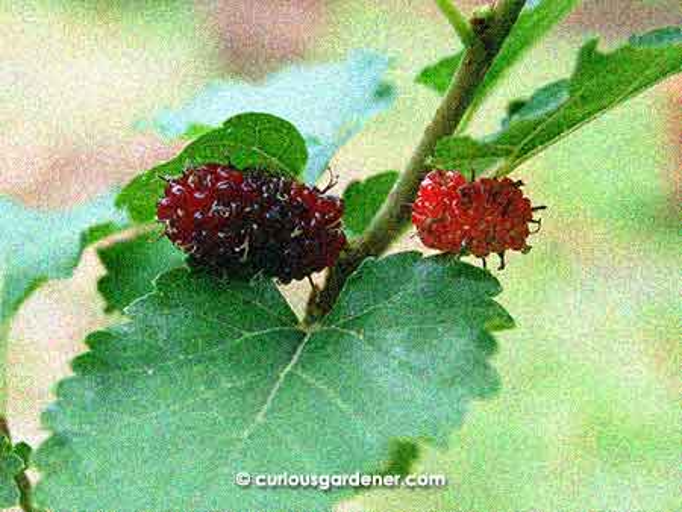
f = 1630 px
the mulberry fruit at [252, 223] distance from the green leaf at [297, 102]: 7.0cm
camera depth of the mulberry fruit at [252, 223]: 19.7cm
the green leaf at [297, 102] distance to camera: 26.3cm
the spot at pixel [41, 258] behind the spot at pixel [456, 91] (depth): 3.3cm
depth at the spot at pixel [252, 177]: 19.9cm
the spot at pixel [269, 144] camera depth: 20.5cm
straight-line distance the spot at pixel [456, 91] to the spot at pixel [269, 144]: 2.5cm
